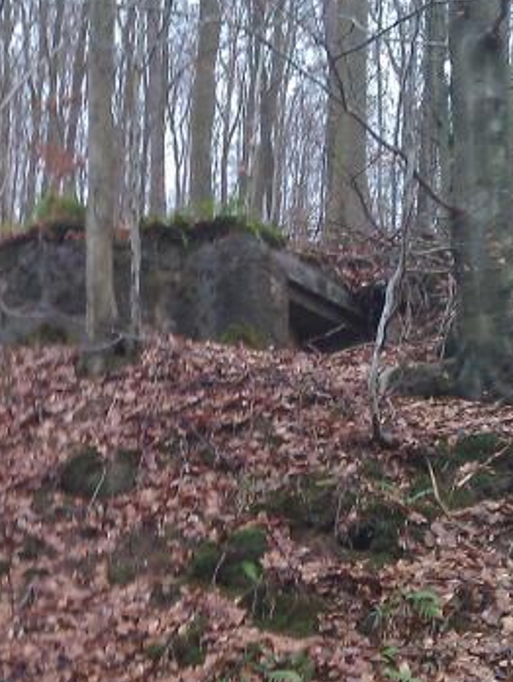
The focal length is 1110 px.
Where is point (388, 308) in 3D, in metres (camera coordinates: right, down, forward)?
(1.01, -0.24, 8.74)

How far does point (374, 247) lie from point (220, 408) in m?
4.38

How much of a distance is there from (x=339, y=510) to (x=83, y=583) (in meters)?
1.89

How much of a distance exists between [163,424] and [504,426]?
2.76m

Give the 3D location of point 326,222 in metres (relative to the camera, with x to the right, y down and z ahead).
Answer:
(0.84, -1.45, 13.96)

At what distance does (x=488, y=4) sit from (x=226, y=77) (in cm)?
1504

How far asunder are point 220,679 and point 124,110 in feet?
24.5

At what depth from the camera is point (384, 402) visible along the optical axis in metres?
9.06

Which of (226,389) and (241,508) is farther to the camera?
(226,389)

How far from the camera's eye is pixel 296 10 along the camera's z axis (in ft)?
46.6

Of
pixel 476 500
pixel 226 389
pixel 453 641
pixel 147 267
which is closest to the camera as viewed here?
pixel 453 641

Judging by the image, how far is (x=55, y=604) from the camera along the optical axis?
749 cm

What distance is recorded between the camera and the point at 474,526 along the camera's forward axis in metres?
7.74

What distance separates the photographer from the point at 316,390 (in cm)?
947

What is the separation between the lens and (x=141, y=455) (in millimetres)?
9049

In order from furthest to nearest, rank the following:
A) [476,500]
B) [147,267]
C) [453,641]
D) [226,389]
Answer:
1. [147,267]
2. [226,389]
3. [476,500]
4. [453,641]

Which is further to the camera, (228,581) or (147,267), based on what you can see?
(147,267)

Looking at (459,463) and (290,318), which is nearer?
(459,463)

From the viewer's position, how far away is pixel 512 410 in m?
8.90

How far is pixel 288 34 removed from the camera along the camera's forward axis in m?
15.6

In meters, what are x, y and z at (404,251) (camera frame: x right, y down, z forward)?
(1.16, -0.69, 8.97)

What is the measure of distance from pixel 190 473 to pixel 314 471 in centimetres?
103

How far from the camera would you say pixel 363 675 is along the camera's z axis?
254 inches
